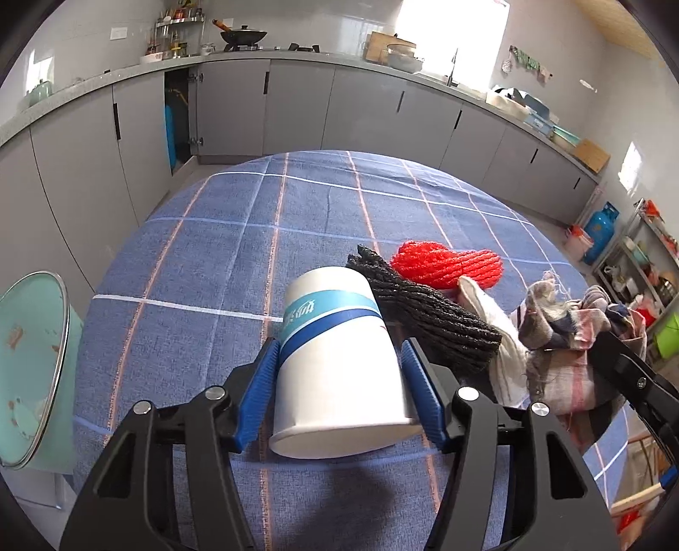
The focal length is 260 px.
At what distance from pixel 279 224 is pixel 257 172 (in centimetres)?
10.1

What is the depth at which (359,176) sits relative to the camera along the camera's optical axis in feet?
1.055

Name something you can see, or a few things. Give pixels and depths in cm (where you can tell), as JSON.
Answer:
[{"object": "paper cup", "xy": [340, 365], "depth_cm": 9.0}, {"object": "teal bin", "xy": [34, 373]}]

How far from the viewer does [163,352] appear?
0.125 meters

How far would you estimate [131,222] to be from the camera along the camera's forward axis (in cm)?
83.3

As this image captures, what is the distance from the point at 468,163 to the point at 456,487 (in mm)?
2066

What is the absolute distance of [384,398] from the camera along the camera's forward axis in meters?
0.081

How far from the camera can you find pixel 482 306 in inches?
6.34

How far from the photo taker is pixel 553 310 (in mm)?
89

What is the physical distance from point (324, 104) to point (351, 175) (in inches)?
53.40

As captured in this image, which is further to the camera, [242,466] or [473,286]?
[473,286]

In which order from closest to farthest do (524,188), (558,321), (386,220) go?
1. (558,321)
2. (386,220)
3. (524,188)

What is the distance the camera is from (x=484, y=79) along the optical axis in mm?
1518

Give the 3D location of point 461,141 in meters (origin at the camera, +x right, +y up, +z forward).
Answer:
(0.856, 0.969, 1.514)

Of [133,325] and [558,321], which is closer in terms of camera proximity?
[558,321]

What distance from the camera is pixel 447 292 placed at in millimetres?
185

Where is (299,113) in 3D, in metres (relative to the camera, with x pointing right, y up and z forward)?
(-0.244, 1.004, 1.350)

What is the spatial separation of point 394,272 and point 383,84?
1582 millimetres
